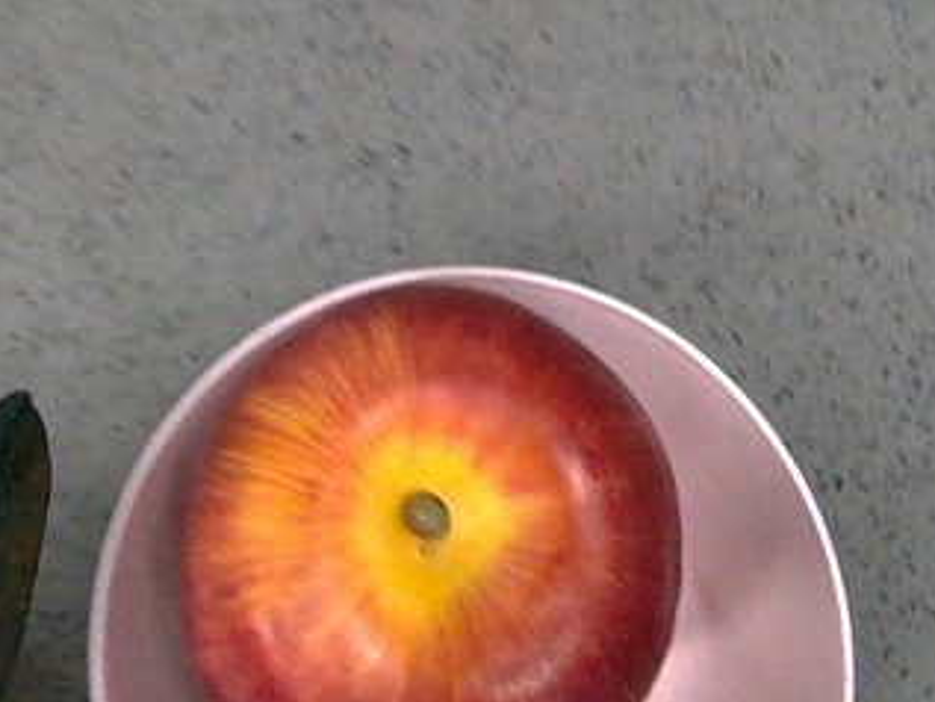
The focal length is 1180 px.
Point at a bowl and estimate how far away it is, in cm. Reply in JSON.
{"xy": [771, 671], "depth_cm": 19.3}
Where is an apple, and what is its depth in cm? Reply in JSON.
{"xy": [435, 547], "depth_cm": 16.1}
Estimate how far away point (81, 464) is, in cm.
23.9
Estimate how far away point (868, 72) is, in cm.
29.2
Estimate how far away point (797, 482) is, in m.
0.191
